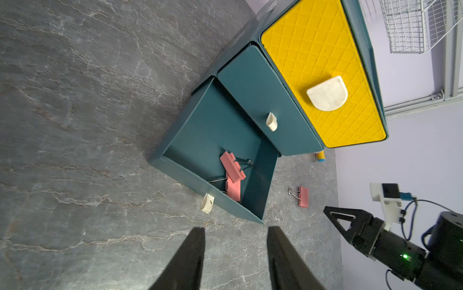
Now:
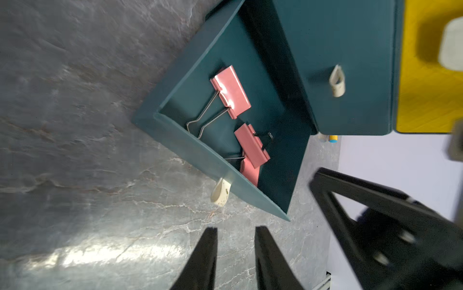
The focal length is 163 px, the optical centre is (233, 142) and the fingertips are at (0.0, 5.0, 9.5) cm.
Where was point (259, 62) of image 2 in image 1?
[234, 113]
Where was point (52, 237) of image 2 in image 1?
[107, 231]
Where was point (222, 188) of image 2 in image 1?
[207, 200]
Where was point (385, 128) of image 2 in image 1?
[319, 146]
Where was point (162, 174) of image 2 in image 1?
[168, 194]
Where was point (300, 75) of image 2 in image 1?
[253, 120]
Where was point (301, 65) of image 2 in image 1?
[251, 114]
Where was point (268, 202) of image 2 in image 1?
[246, 211]
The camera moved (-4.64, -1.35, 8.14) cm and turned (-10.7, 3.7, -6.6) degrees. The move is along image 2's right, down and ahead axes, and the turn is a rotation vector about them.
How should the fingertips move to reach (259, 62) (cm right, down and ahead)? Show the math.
Match in image 1: (234, 113)
Lens distortion: small
With the camera's turn undone = (234, 113) rotated by (10.7, -3.7, 6.6) degrees = (229, 80)
Shift in x = 229 - 259 = -30 px
Pixels from centre = 229 - 233 = -4 px
Depth = (focal length × move right - pixels from centre × move ahead) / shift = (163 × (-4.64) - (-4) × 8.14) / (-30) = (-756.32 - (-32.56)) / (-30) = -723.76 / (-30) = 24.1 cm
Right of the camera ≈ 3.9 cm
Down from the camera ≈ -11.1 cm
From the fingertips = (right, down, depth) - fingertips = (3.9, -11.1, 24.1) - (0.0, 5.0, 9.5) = (3.9, -16.1, 14.6) cm
Between the fingers? no
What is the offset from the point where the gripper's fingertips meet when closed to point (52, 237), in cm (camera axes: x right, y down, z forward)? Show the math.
Match in image 1: (107, 231)
Lens distortion: small
With the camera's turn undone = (107, 231) rotated by (10.7, -3.7, 6.6) degrees = (92, 184)
Shift in y = 184 - 237 = -53 px
Pixels from centre = 184 - 142 = 42 px
Depth = (focal length × move down - pixels from centre × move ahead) / shift = (163 × (-1.35) - 42 × 8.14) / (-53) = (-220.05 - 341.88) / (-53) = -561.93 / (-53) = 10.6 cm
Right of the camera ≈ -11.8 cm
Down from the camera ≈ 5.8 cm
From the fingertips = (right, down, depth) - fingertips = (-11.8, 5.8, 10.6) - (0.0, 5.0, 9.5) = (-11.8, 0.8, 1.1) cm
Between the fingers? no
